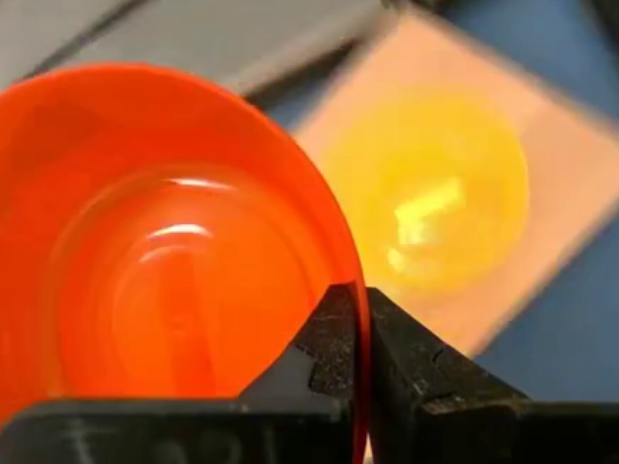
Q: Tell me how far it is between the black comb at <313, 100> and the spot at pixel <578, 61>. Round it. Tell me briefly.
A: I don't see any black comb in this image.
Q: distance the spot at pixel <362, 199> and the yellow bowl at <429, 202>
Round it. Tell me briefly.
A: Straight-line distance, the spot at pixel <362, 199> to the yellow bowl at <429, 202>: 4 centimeters.
